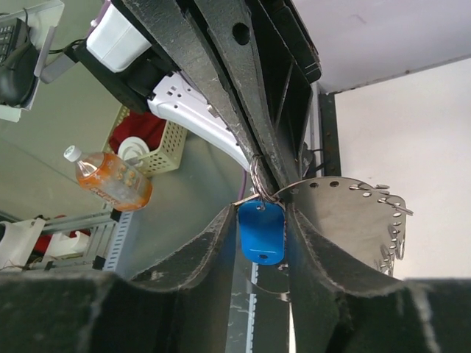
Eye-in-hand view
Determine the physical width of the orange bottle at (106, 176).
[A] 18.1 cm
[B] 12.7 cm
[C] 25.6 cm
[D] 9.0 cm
[D]

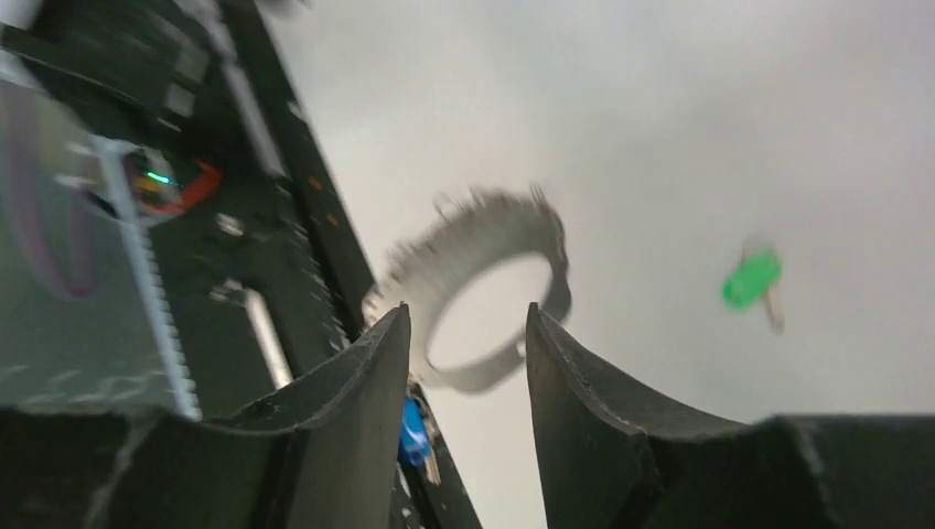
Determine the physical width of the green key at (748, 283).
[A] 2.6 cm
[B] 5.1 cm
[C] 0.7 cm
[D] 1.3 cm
[A]

